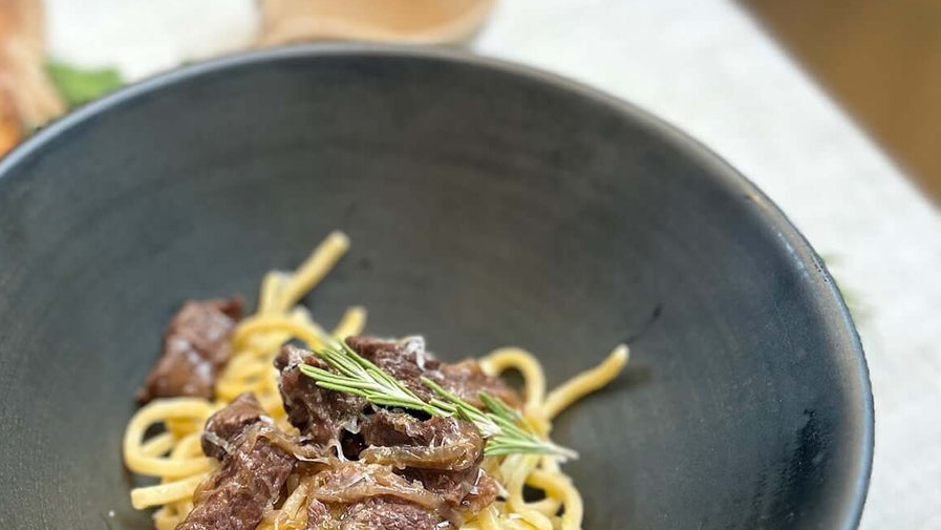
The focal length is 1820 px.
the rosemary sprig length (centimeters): 6.9
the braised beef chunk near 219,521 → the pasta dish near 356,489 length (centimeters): 3.3
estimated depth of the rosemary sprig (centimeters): 44.2
